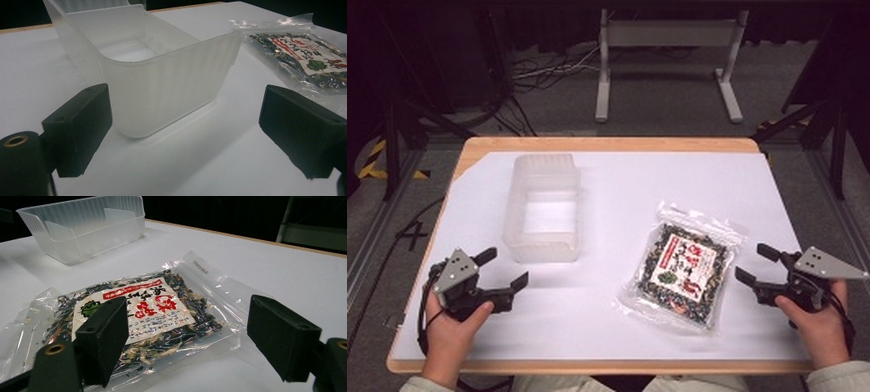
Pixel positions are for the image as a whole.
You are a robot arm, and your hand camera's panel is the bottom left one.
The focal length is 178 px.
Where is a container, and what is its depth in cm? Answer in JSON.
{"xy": [82, 227], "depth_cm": 44.8}
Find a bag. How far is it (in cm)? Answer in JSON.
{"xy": [135, 315], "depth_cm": 19.0}
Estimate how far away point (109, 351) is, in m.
0.075
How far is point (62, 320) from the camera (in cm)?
20.2
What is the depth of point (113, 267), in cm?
32.8
